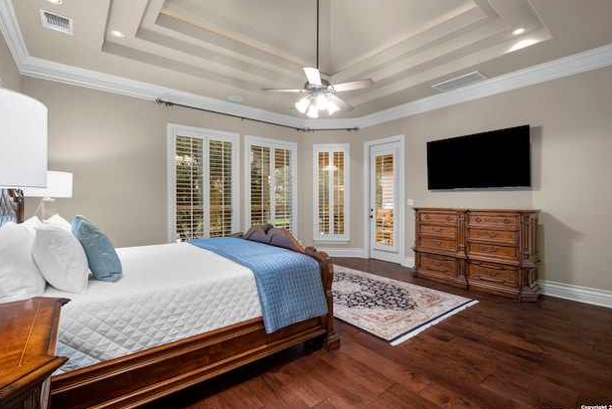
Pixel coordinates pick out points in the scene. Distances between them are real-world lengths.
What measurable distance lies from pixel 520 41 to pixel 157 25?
153 inches

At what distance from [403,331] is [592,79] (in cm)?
357

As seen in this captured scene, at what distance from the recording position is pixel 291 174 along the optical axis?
231 inches

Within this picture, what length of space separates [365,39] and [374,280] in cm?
323

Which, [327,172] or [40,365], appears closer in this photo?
[40,365]

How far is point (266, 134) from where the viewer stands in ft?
18.1

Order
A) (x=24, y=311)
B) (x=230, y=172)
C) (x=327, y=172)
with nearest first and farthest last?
(x=24, y=311) → (x=230, y=172) → (x=327, y=172)

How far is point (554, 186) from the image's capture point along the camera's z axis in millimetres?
3613

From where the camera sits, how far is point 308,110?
11.0 feet

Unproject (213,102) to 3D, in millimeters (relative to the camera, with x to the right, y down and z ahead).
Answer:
(-1524, -1661, 4806)

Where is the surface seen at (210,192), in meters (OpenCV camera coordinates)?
(-1.57, -0.20, 4.80)

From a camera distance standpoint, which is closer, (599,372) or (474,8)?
(599,372)

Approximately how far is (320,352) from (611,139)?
3870 mm

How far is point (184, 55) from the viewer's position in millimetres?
3510

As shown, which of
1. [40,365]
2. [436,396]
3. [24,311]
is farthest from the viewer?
[436,396]

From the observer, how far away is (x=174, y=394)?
76.0 inches

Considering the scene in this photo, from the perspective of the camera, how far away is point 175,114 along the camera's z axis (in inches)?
176

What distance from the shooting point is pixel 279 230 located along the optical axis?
2.93m

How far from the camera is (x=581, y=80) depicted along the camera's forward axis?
3.42m

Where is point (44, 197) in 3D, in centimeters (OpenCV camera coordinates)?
(-280, -8, 313)

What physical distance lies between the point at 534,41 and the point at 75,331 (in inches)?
182

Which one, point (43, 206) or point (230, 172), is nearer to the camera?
point (43, 206)

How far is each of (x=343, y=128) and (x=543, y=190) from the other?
3.44m
